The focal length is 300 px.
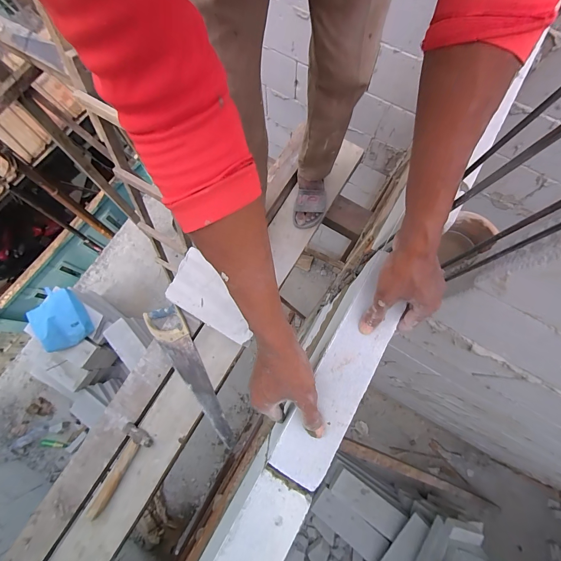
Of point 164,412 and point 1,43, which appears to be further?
point 1,43

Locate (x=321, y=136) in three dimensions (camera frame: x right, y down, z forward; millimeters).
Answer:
(114, -401, 839)

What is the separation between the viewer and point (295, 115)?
5.106 ft

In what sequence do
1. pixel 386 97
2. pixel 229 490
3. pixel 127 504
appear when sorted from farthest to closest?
1. pixel 386 97
2. pixel 127 504
3. pixel 229 490

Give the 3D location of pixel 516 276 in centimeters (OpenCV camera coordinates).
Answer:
(28.3, -0.5, 36.0)

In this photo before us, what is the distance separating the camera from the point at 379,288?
39.0cm

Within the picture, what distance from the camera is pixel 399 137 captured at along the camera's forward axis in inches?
53.92

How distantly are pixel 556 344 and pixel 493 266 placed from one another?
0.189 m

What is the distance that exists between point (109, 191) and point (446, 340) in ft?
8.367

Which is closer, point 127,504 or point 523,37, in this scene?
point 523,37

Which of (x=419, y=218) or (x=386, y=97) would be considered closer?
(x=419, y=218)

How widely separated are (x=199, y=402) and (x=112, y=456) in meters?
0.340

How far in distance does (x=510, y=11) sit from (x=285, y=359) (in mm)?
368

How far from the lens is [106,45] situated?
18.0 cm

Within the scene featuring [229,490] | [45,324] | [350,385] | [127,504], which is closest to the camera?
[350,385]

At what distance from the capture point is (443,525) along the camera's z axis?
2001 mm

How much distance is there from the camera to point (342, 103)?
0.720 m

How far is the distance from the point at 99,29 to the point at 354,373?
1.394 feet

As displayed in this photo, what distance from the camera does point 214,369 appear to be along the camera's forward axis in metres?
1.019

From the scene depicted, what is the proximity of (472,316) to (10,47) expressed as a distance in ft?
7.541

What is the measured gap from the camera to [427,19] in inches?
37.57

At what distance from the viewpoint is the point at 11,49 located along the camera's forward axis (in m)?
1.497

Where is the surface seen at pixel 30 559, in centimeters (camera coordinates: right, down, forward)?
(-78.2, 87.2, 92.6)
